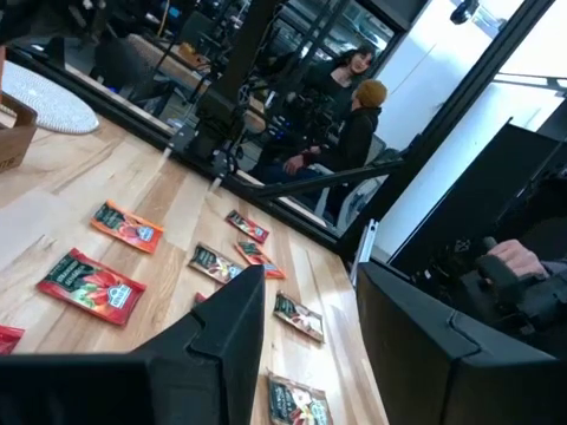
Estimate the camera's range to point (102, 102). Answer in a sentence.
The depth is 27.5 inches.

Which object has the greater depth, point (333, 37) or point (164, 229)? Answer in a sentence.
It would be point (333, 37).

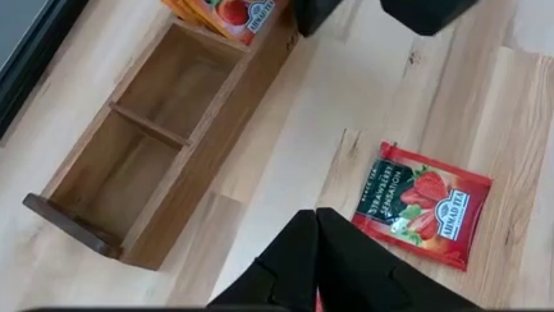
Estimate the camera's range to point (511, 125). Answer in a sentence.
The depth is 11.1 inches.

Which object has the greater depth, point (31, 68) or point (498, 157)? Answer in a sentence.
It would be point (31, 68).

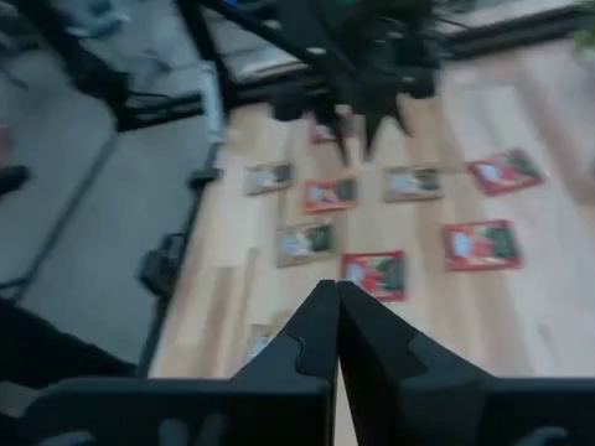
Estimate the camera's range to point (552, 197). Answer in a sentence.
The depth is 18.6 inches.

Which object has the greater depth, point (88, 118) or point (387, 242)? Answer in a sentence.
It would be point (88, 118).

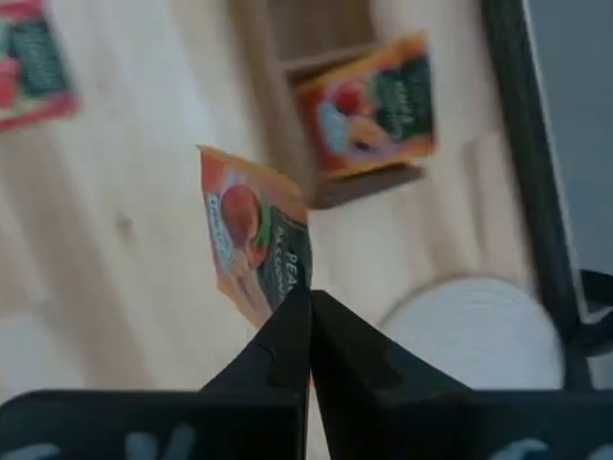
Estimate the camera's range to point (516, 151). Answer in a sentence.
The depth is 13.8 inches.

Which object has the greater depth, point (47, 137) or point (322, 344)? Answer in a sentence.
It would be point (47, 137).

